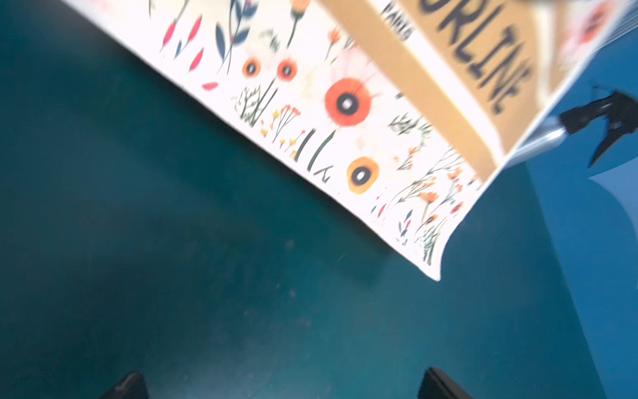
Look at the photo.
Which object, pixel <440, 177> or pixel <179, 118>, has more distance to the camera?
Answer: Comparing how far pixel <440, 177> and pixel <179, 118> are from the camera, the farther is pixel <440, 177>.
Checking: how far is pixel <429, 102> from my camera right now? Give it in centimeters.
Answer: The estimated depth of pixel <429, 102> from the camera is 21.4 cm.
Depth to pixel <489, 372>, please. Give it in centimeters.
Answer: The distance from the camera to pixel <489, 372> is 34.0 cm.
How far does pixel <502, 214> lie from the point of view of this shot? Give it in centimeters.
Answer: The camera is separated from pixel <502, 214> by 49.1 cm.
Determine whether pixel <72, 314> or pixel <371, 7> is closer to the camera.
Answer: Measured from the camera, the closer of pixel <72, 314> and pixel <371, 7> is pixel <72, 314>.
